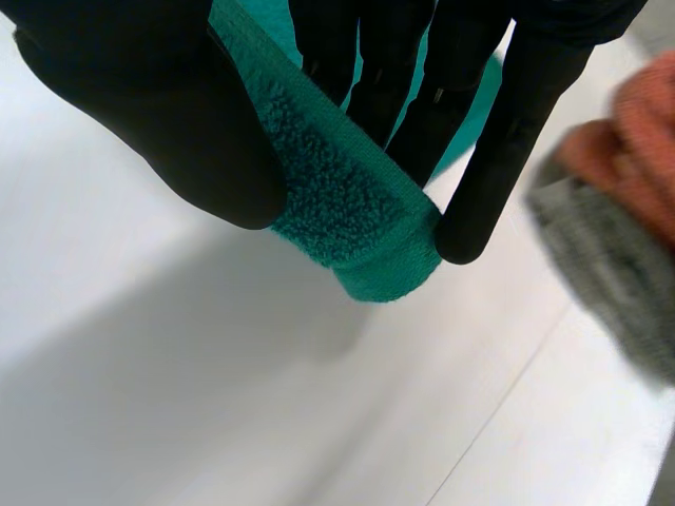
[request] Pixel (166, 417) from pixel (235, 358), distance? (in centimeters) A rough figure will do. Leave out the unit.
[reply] 4
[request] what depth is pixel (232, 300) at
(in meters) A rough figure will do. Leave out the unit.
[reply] 0.21
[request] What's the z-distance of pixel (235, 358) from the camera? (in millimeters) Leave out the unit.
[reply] 196
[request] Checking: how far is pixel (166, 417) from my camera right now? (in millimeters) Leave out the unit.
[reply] 176
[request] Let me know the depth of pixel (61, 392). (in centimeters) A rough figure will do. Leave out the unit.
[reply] 16
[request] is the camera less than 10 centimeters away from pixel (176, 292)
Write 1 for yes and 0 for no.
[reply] 0
